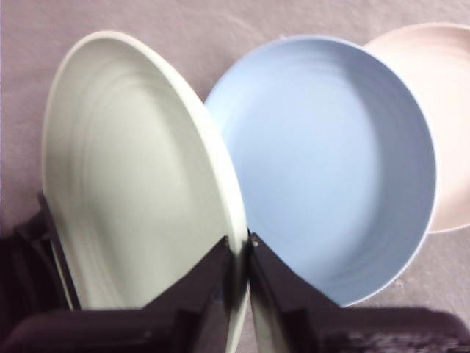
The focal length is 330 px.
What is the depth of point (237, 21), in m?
0.451
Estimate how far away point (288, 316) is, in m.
0.070
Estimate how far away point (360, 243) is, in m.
0.233
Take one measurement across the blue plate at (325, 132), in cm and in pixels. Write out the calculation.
Real size ≈ 18.5 cm
Edge pixels: (289, 38), (378, 291)
Apparent size = √((378 - 289)² + (291 - 38)²) = 268 px
